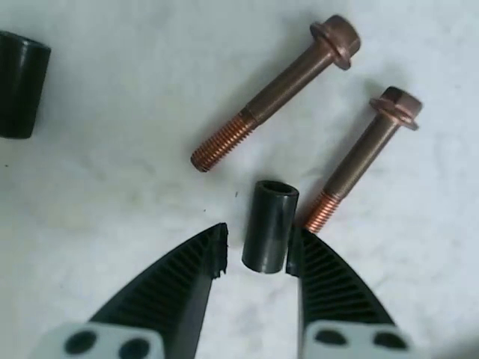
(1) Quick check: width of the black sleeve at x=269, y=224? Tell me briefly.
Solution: Probably around 0.017 m.
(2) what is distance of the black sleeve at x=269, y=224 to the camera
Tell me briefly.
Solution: About 0.131 m.
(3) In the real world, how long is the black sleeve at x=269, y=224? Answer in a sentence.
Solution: I'd say 0.038 m.
